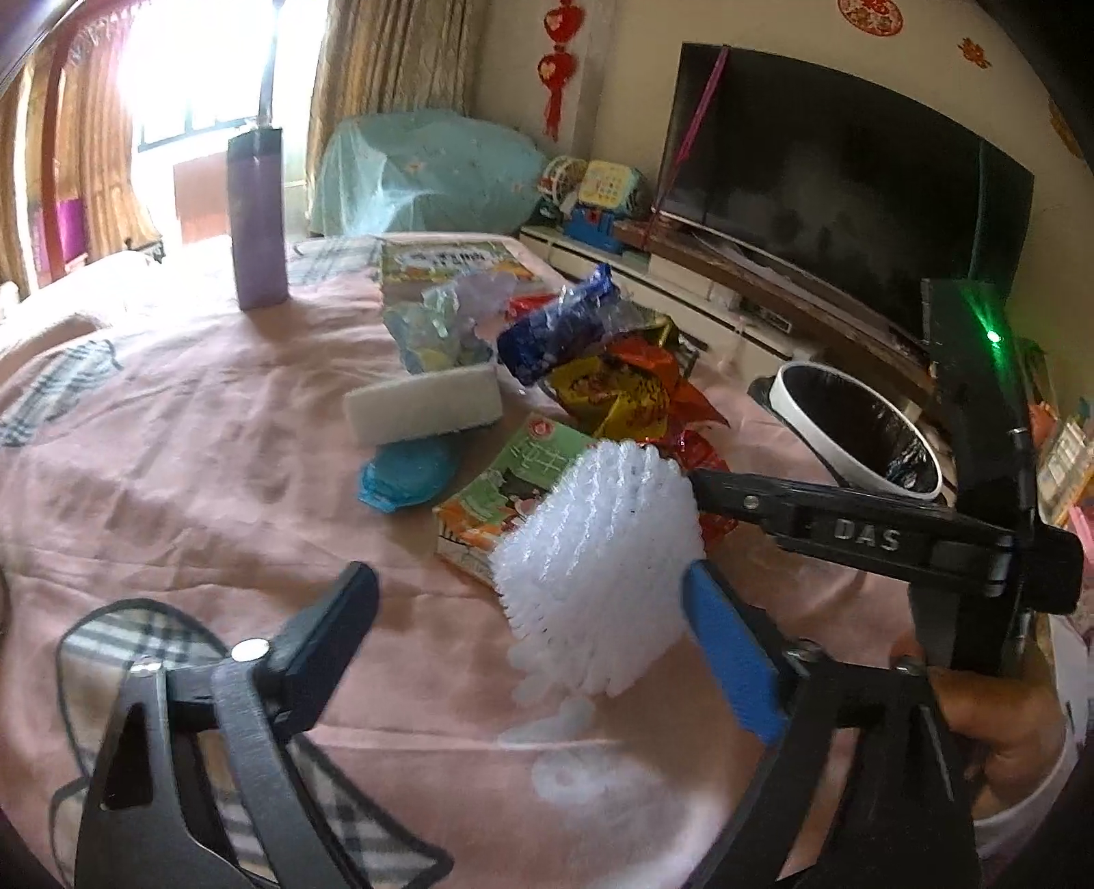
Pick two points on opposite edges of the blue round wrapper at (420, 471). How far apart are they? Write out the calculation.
Real span ≈ 5.3 cm
Opposite edges: (359, 484), (460, 464)
Span in pixels = sqrt((460 - 359)^2 + (484 - 464)^2) = 103 px
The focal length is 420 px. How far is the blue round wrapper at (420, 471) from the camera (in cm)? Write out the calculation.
Depth = focal length * real span / span in pixels = 420 * 5.3 / 103 = 21.6 cm
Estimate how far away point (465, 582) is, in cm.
17.4
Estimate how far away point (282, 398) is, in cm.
25.1
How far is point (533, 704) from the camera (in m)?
0.136
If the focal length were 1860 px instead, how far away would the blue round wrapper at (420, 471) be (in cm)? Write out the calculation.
Depth = focal length * real span / span in pixels = 1860 * 5.3 / 103 = 95.7 cm
